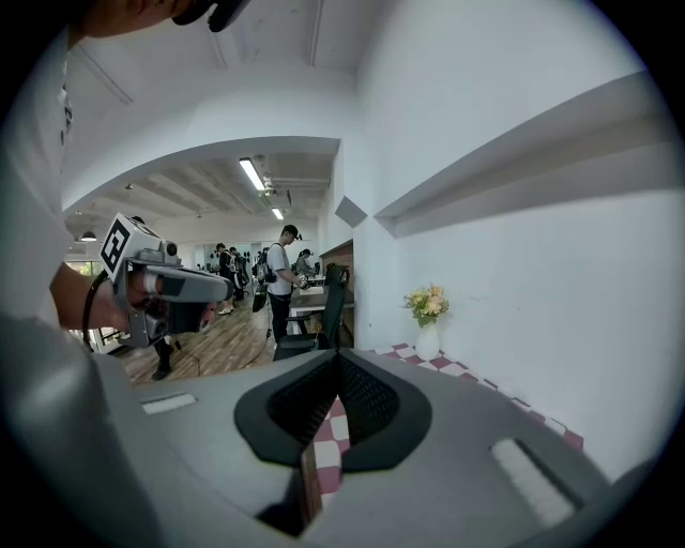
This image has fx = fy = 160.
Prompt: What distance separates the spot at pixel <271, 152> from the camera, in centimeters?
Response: Approximately 116.8 cm.

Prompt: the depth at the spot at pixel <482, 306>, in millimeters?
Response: Approximately 470 mm.

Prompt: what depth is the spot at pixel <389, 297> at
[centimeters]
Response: Approximately 107.0 cm.

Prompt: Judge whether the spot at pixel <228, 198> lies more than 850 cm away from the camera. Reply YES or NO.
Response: NO.

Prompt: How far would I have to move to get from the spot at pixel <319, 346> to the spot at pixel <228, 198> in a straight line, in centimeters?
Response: Approximately 577.3 cm.

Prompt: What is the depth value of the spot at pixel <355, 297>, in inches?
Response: Approximately 55.2 in.

